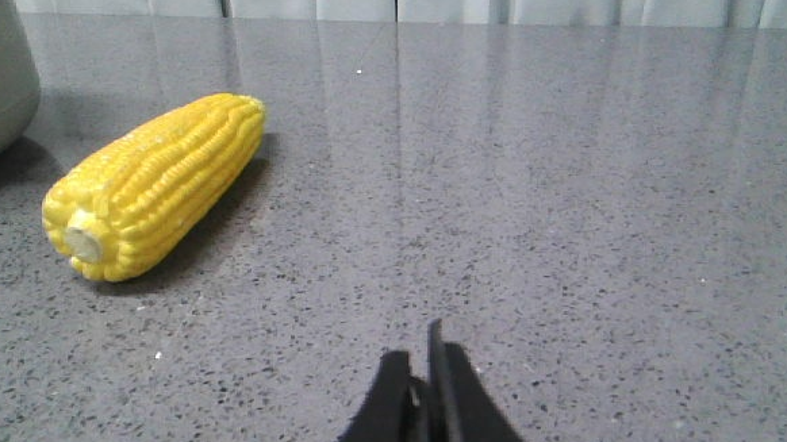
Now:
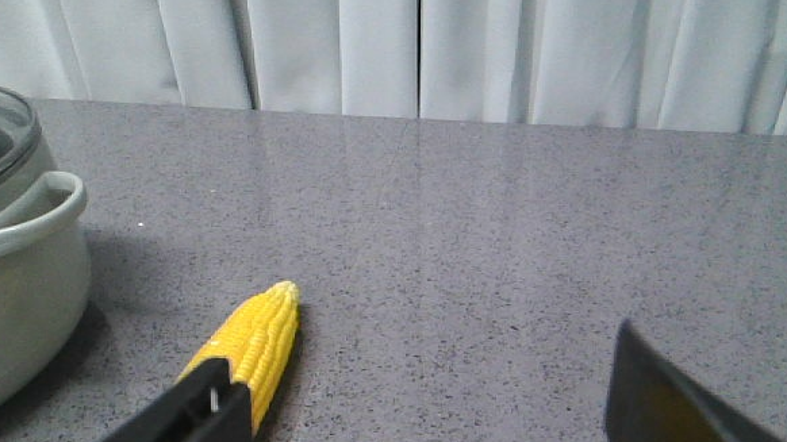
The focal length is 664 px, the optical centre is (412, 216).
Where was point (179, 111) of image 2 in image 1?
[147, 18]
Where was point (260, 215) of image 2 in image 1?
[228, 80]
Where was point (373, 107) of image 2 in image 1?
[350, 12]
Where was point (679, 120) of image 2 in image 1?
[663, 17]
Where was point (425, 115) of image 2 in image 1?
[403, 19]
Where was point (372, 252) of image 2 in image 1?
[346, 102]
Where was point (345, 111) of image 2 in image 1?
[320, 16]
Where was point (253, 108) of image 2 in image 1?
[224, 16]
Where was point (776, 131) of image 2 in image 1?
[762, 24]
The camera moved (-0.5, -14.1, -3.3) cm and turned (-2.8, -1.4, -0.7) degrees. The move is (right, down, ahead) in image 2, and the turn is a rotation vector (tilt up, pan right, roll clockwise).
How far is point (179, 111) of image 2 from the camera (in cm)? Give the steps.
In image 1: (147, 18)
Lens distortion: small
With the camera's turn undone = (147, 18) rotated by (2.8, 1.4, 0.7) degrees = (164, -19)
Disparity in y = -19 - 111 = -130 px
Pixels from centre = -19 - 216 = -235 px
Depth = (focal length * move down - pixels from centre * move ahead) / disparity = (664 * (-14.1) - (-235) * (-3.3)) / (-130) = (-9362.4 - 775.5) / (-130) = -10137.9 / (-130) = 78.0 cm
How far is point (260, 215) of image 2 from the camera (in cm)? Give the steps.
In image 1: (228, 80)
Lens distortion: small
With the camera's turn undone = (228, 80) rotated by (2.8, 1.4, 0.7) degrees = (245, 45)
Disparity in y = 45 - 215 = -170 px
Pixels from centre = 45 - 216 = -171 px
Depth = (focal length * move down - pixels from centre * move ahead) / disparity = (664 * (-14.1) - (-171) * (-3.3)) / (-170) = (-9362.4 - 564.3) / (-170) = -9926.7 / (-170) = 58.4 cm
